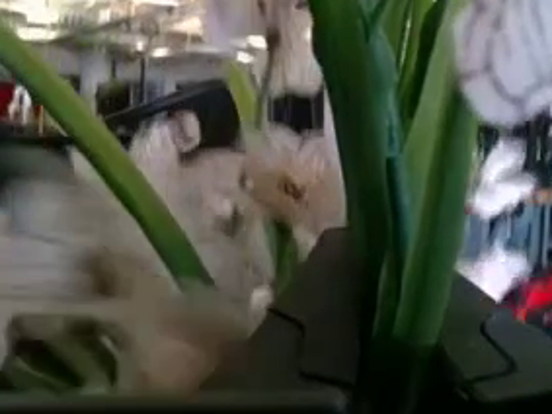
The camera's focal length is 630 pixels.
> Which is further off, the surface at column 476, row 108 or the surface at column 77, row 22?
the surface at column 77, row 22
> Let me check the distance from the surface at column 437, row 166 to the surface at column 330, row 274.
approximately 2.1 centimetres
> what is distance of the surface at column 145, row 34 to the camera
approximately 493.1 centimetres
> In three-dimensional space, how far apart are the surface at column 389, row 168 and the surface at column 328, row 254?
approximately 1.8 centimetres
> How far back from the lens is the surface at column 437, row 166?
approximately 7.8 centimetres
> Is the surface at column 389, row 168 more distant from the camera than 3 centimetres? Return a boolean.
true
